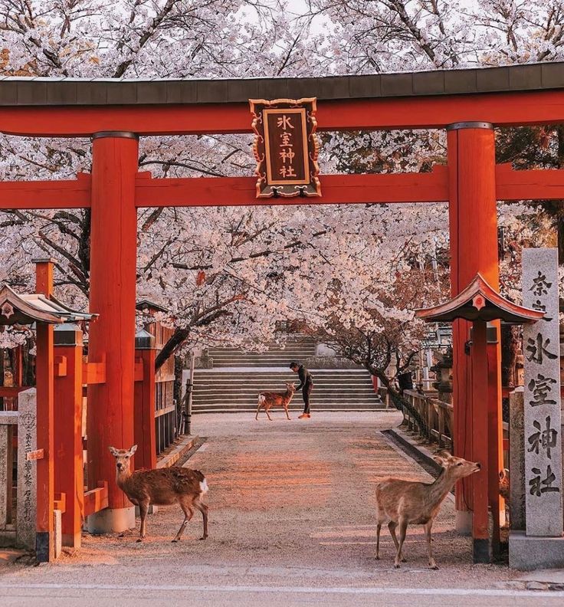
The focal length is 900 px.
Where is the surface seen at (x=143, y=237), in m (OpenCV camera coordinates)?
(-2.17, -1.04, 14.06)

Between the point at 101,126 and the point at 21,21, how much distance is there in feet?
16.3

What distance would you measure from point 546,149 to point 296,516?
801 centimetres

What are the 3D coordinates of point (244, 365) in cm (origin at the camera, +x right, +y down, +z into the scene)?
(-151, 246, 3575)

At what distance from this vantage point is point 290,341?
39438 millimetres

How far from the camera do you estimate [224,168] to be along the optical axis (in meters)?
13.8

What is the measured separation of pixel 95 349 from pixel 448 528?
4216mm

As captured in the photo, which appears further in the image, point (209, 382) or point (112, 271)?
point (209, 382)

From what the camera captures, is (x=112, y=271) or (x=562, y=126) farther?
(x=562, y=126)

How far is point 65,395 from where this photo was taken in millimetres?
8539

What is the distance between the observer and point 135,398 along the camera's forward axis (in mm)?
11094

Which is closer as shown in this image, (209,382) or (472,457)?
(472,457)

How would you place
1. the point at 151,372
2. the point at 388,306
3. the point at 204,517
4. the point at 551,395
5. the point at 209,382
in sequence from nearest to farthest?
1. the point at 551,395
2. the point at 204,517
3. the point at 151,372
4. the point at 388,306
5. the point at 209,382

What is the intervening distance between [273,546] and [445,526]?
2183 millimetres

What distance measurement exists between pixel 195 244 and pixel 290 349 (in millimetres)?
24500

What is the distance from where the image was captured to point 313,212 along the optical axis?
13.4 m

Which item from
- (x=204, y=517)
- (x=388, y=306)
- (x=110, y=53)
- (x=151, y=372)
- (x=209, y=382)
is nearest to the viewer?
(x=204, y=517)

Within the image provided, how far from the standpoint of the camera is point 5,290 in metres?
7.44

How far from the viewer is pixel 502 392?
9367 millimetres

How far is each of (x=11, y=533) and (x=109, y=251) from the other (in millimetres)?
3165

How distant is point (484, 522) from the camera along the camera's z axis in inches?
298

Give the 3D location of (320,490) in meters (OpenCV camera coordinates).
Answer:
(0.53, 2.57, 12.32)

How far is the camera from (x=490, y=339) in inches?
346
